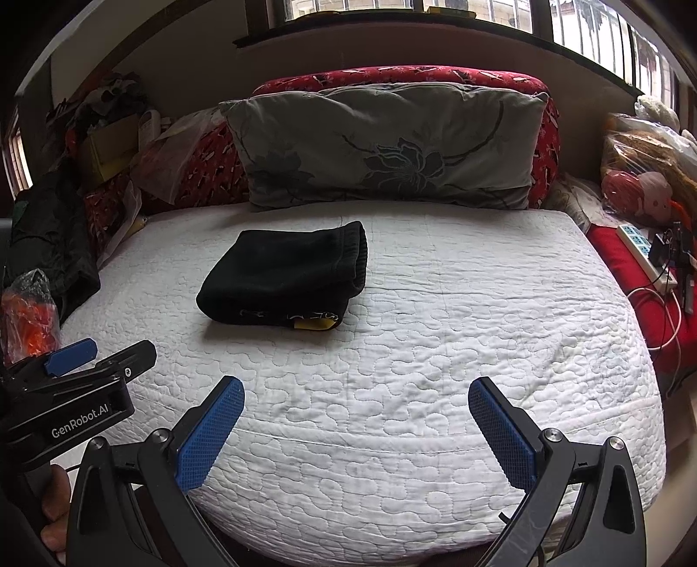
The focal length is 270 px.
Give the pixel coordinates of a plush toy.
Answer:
(654,192)

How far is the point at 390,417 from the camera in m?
0.23

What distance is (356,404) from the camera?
24.4 cm

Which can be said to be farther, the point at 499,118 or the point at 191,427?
the point at 499,118

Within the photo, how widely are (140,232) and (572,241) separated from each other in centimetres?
109.7

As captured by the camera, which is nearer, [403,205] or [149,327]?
[149,327]

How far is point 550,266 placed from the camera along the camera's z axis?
350mm

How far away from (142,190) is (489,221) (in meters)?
0.98

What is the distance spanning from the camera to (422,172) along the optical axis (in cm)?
46.6

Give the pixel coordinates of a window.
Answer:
(392,6)

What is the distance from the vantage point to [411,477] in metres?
0.19

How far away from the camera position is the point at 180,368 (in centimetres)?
27.2

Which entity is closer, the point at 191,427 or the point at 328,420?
the point at 191,427

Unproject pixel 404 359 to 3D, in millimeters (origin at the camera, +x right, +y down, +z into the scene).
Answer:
(52, 63, 271)

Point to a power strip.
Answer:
(641, 248)

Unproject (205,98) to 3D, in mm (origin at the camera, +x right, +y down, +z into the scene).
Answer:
(-523, -700, 628)

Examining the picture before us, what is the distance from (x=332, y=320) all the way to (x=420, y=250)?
0.19m

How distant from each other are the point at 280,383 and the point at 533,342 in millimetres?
292

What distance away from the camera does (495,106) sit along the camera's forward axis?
0.34 meters

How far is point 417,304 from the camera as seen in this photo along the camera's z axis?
0.32 metres
